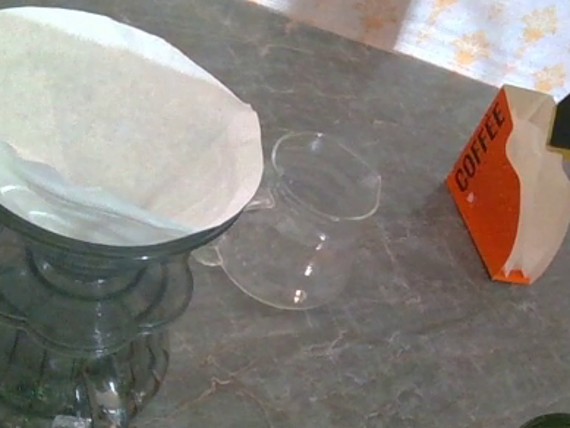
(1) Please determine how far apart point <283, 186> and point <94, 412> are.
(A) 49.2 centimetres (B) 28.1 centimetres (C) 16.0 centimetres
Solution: (B) 28.1 centimetres
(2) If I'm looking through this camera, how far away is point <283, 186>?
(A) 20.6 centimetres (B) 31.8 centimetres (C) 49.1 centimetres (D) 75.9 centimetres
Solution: (C) 49.1 centimetres
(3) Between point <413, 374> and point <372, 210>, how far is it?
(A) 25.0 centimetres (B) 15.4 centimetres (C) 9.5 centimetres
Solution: (B) 15.4 centimetres
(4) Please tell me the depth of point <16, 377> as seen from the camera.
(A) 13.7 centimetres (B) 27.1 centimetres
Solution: (B) 27.1 centimetres
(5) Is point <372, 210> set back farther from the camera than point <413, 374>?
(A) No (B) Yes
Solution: (B) Yes
